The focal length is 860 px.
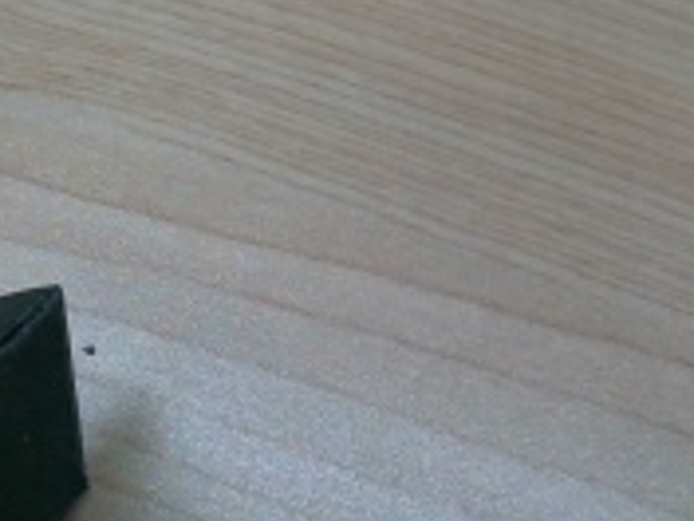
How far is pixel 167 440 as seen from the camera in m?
0.10

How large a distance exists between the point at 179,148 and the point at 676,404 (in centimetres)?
7.2

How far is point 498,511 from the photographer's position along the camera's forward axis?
9.3cm

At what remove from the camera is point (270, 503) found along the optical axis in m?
0.10

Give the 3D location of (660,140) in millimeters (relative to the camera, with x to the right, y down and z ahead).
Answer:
(43, -16, 115)

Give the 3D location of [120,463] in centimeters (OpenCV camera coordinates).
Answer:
(-2.5, 2.3, 9.8)

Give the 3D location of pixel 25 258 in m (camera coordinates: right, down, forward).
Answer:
(-0.041, 0.000, 0.112)

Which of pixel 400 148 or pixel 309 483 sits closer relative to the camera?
pixel 309 483

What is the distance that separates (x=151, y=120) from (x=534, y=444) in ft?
0.22

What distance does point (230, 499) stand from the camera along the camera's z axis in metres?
0.10

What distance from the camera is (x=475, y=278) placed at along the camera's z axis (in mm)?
106

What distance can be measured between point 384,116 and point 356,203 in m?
0.01

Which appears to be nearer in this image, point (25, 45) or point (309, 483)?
point (309, 483)

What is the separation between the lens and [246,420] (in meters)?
0.10

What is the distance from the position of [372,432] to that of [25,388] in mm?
39

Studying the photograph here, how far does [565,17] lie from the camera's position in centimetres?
12.5

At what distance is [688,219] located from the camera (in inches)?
4.28

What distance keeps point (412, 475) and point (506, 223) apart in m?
0.04

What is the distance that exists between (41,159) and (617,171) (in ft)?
0.25

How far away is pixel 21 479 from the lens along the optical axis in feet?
0.25

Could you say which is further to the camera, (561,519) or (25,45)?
(25,45)
